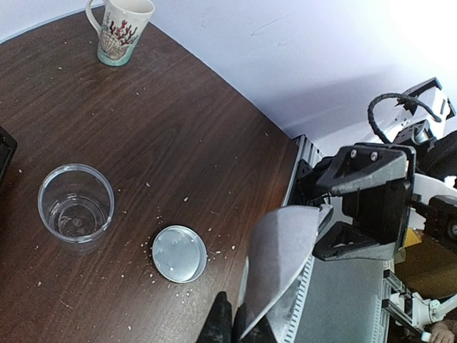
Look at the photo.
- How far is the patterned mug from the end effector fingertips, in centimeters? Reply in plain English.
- Looks like 45cm.
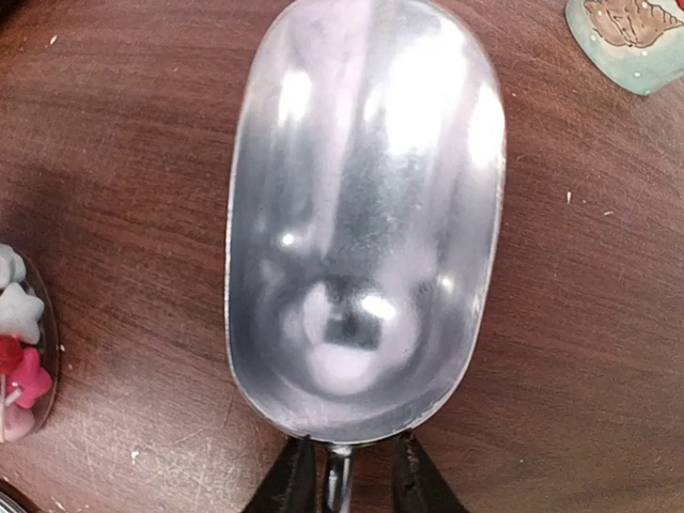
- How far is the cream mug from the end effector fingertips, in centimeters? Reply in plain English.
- Looks like 21cm.
